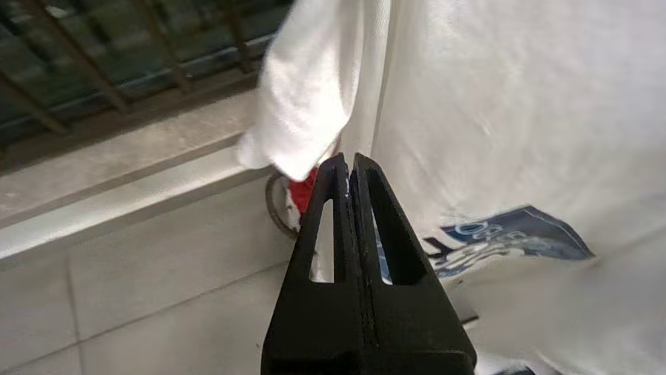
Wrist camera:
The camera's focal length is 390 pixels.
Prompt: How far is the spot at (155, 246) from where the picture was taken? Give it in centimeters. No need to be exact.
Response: ~102 centimeters.

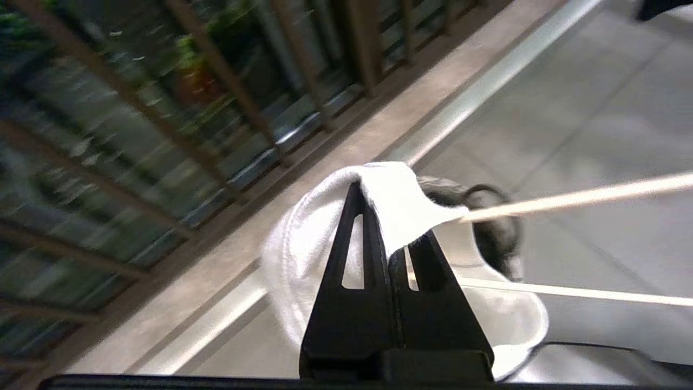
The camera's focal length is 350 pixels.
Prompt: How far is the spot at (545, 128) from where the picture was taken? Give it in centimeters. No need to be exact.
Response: ~106 centimeters.

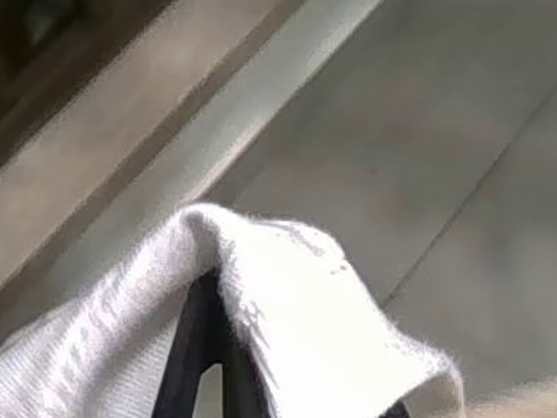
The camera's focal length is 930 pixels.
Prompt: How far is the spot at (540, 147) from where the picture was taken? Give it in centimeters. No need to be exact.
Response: ~123 centimeters.

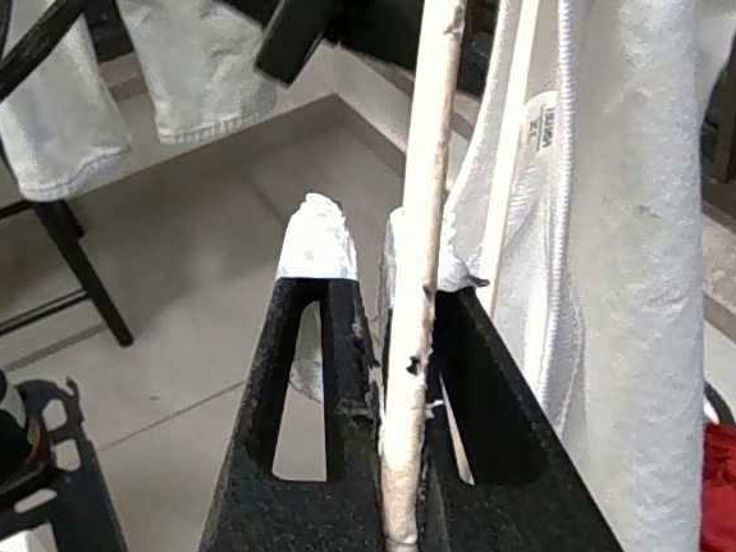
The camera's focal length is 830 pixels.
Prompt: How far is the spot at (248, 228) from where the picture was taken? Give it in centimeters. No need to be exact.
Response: ~163 centimeters.

